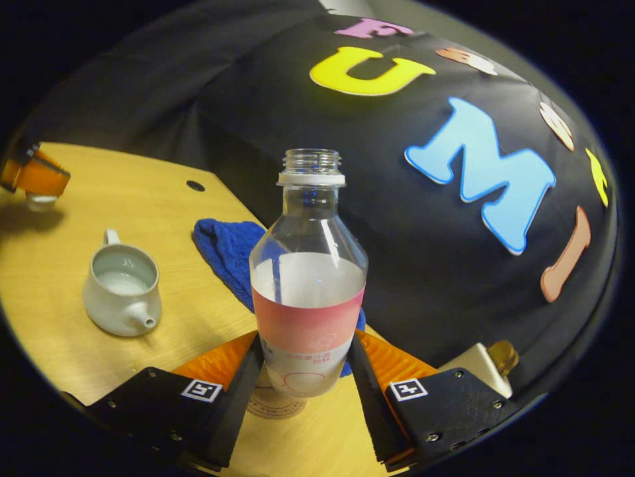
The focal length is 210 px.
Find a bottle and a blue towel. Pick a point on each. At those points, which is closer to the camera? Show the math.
Bottle: pixel (307, 256), depth ≈ 8.8 cm
Blue towel: pixel (225, 239), depth ≈ 33.1 cm
Comparison: 8.8 < 33.1
Closer to the camera: bottle
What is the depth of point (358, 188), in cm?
43.9
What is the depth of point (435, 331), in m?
0.365
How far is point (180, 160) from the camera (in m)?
0.758
